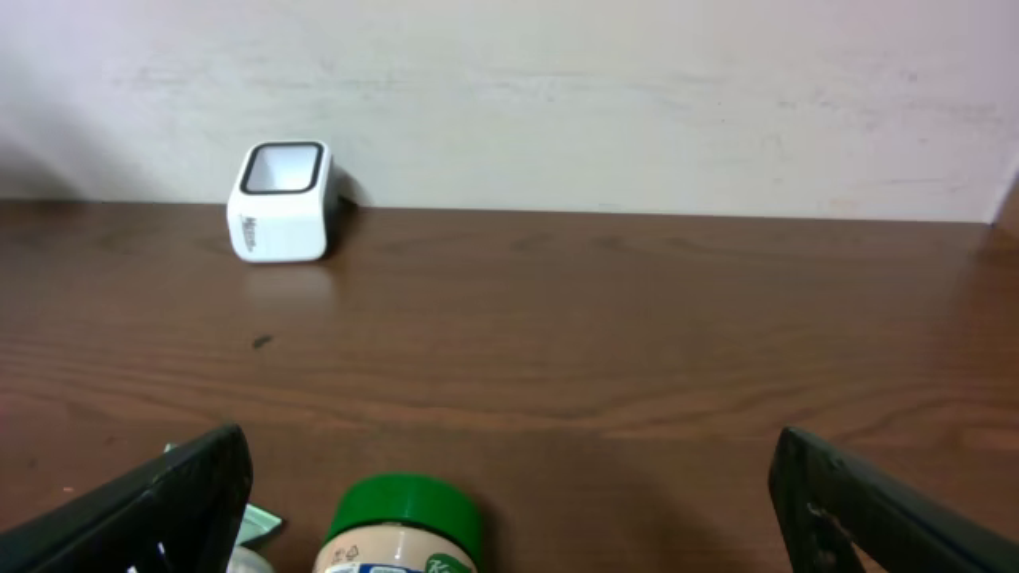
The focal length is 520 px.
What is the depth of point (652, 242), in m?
0.556
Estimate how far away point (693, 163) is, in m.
0.590
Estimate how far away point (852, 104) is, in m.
0.551
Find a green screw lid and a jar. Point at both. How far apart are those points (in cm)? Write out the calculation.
Green screw lid: at (405, 498), depth ≈ 20.5 cm
Jar: at (405, 530), depth ≈ 19.4 cm
Difference in the image plane ≈ 0.8 cm
Depth difference = 20.5 - 19.4 = 1.1 cm
Total distance = √(difference in the image plane² + depth difference²) = √(0.8² + 1.1²) = 1.4 cm
